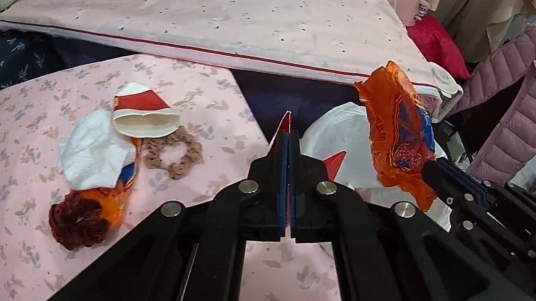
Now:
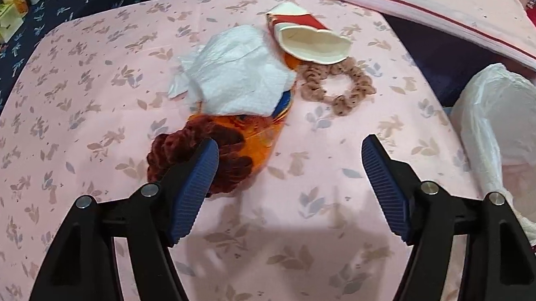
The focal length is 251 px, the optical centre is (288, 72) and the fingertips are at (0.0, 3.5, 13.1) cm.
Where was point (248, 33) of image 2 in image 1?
[101, 116]
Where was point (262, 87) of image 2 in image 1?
[107, 166]
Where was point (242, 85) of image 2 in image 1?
[91, 167]
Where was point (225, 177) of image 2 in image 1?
[92, 234]
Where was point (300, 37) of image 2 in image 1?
[133, 119]
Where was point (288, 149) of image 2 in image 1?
[137, 209]
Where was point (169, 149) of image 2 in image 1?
[57, 216]
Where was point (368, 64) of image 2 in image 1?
[203, 128]
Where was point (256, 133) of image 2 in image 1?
[114, 198]
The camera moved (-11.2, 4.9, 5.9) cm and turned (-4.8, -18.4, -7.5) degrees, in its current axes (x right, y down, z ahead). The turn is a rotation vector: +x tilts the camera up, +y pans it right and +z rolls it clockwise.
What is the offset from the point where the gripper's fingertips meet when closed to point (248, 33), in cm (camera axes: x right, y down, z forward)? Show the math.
Same point in image 1: (101, 116)
Lens distortion: too large to triangulate
Depth: about 25.5 cm
Right of the camera = (x - centre x) * depth / focal length = (248 - 288) * 25.5 / 251 = -4.1 cm
Down from the camera = (y - centre y) * depth / focal length = (33 - 72) * 25.5 / 251 = -4.0 cm
From the fingertips = (right, down, depth) - fingertips = (-4.1, -4.0, 25.5) - (0.0, 3.5, 13.1) = (-4.1, -7.5, 12.4) cm
Between the fingers? no
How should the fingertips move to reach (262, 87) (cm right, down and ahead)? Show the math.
Same point in image 1: (107, 166)
Lens distortion: too large to triangulate
Depth: about 21.2 cm
Right of the camera = (x - centre x) * depth / focal length = (262 - 288) * 21.2 / 251 = -2.2 cm
Down from the camera = (y - centre y) * depth / focal length = (87 - 72) * 21.2 / 251 = 1.3 cm
From the fingertips = (right, down, depth) - fingertips = (-2.2, 1.3, 21.2) - (0.0, 3.5, 13.1) = (-2.2, -2.2, 8.1) cm
Between the fingers? no
